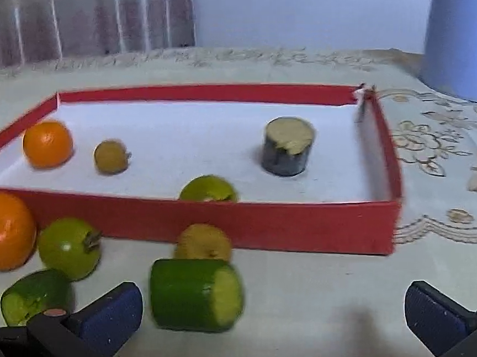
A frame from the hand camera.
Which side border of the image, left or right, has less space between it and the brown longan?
Left
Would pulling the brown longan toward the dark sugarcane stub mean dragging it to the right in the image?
Yes
